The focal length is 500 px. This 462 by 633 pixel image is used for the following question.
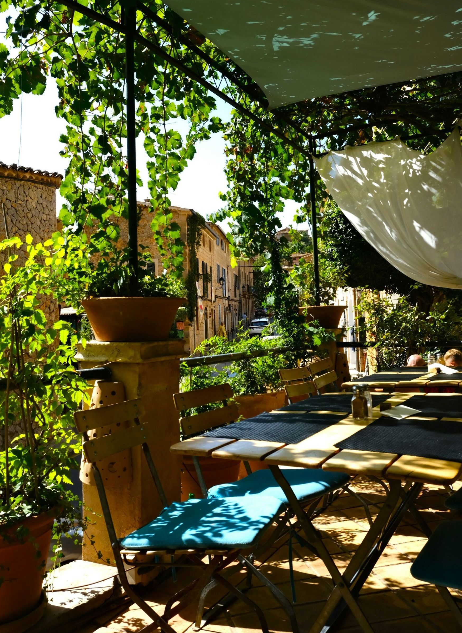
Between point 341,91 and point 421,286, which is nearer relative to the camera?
point 341,91

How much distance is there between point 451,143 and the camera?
12.3ft

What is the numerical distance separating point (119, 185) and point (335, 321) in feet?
8.63

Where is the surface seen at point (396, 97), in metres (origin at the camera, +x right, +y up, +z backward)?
(1.51, 1.99, -4.59)

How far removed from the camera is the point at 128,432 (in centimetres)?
191

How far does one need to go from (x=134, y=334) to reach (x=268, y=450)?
1.00 metres

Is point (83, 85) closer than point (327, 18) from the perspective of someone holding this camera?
No

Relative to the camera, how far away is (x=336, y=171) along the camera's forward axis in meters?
4.05

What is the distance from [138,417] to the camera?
2043 mm

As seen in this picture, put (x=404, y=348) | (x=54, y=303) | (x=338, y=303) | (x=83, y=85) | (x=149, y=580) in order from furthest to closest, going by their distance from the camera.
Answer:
(x=338, y=303)
(x=54, y=303)
(x=404, y=348)
(x=83, y=85)
(x=149, y=580)

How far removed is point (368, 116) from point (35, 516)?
4380 mm

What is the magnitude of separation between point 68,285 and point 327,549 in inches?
71.5

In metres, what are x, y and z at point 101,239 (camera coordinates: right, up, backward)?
(-0.69, 0.41, -2.67)

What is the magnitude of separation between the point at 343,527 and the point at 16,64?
3101 millimetres

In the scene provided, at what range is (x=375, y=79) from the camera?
3328 millimetres

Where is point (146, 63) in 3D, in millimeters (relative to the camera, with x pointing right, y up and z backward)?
(-493, 1474, -2918)

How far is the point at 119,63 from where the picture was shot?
113 inches

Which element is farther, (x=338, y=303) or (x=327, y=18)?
(x=338, y=303)

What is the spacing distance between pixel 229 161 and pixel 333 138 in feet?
3.62

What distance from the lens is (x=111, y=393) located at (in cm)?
224

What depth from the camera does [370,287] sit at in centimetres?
925

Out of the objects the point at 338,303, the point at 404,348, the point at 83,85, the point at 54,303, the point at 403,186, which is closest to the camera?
the point at 83,85

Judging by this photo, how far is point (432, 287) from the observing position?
318 inches
